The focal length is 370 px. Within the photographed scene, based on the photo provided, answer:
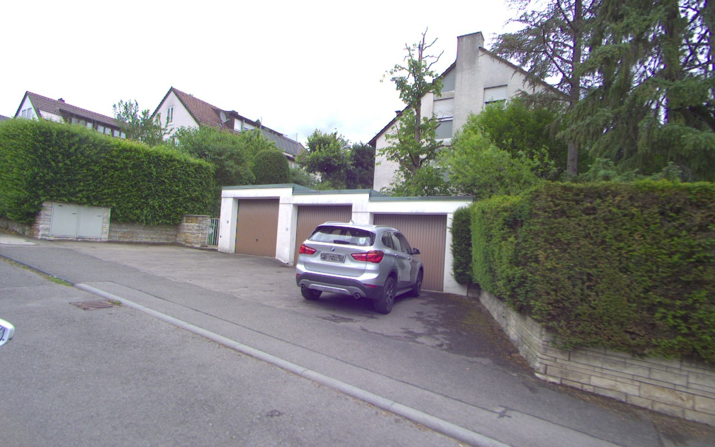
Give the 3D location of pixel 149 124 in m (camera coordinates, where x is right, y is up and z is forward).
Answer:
(-11.04, 5.53, 19.33)

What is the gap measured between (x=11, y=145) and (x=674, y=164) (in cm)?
1695

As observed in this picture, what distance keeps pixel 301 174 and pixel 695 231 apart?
2245 centimetres

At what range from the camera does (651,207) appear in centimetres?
375

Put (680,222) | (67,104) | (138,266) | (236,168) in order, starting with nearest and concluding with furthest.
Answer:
1. (680,222)
2. (138,266)
3. (236,168)
4. (67,104)

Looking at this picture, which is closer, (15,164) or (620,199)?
(620,199)

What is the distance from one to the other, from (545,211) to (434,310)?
3855 mm

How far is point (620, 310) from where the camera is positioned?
3.85 meters

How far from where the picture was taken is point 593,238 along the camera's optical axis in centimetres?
423

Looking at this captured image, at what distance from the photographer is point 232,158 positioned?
18.9 meters

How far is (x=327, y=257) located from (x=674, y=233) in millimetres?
4752

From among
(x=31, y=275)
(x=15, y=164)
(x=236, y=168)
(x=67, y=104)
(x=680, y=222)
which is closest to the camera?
(x=680, y=222)

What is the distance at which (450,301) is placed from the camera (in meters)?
9.04

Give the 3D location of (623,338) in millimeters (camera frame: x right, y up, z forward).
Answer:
(2797, -1066, 3886)

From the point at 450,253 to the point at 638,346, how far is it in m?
6.41

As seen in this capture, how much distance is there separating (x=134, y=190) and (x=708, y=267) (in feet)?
53.0

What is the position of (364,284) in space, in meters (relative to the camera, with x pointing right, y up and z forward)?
(0.10, -0.85, 6.33)

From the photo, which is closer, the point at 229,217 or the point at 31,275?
the point at 31,275

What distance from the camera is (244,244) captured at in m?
14.5

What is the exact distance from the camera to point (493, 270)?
653 centimetres

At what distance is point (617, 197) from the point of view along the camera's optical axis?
3.94m

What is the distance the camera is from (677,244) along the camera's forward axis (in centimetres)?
367

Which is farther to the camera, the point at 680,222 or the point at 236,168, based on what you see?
the point at 236,168
